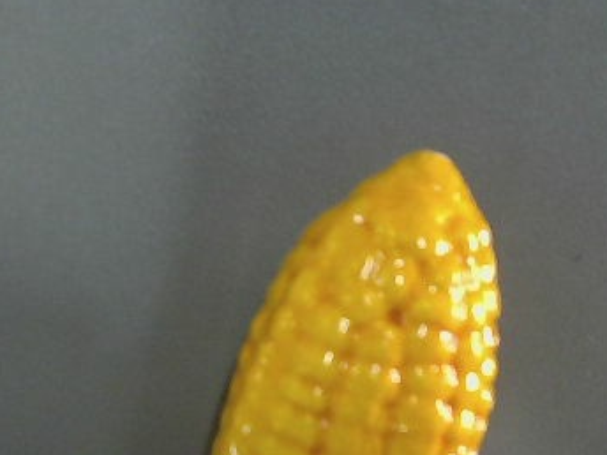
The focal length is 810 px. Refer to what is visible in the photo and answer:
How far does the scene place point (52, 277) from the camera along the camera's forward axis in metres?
0.14

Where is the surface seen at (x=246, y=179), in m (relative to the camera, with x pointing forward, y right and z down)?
(0.141, -0.010, -0.008)

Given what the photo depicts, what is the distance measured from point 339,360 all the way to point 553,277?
0.177ft

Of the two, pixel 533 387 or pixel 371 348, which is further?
pixel 533 387

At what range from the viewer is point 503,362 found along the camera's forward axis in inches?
5.84

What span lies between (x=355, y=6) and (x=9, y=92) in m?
0.06

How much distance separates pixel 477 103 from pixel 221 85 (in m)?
0.04

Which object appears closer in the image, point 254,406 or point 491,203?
point 254,406

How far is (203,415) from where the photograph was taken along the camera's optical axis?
0.482 ft

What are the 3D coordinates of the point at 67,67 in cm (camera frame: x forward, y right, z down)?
(13.7, -4.0, -2.7)

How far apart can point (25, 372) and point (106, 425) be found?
1.8cm

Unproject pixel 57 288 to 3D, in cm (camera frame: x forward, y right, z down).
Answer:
(14.2, -4.4, 1.1)

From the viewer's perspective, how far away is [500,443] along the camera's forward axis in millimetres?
151

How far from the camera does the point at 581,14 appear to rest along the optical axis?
14.0 cm

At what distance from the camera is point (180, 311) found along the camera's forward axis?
0.14 meters

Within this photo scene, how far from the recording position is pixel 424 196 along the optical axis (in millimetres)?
118

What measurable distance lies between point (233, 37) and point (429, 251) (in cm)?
5.2

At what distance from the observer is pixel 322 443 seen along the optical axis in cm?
10.9

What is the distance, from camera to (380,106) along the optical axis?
14.1cm

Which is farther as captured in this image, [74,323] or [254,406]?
[74,323]

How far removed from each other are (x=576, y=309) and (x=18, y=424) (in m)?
0.10
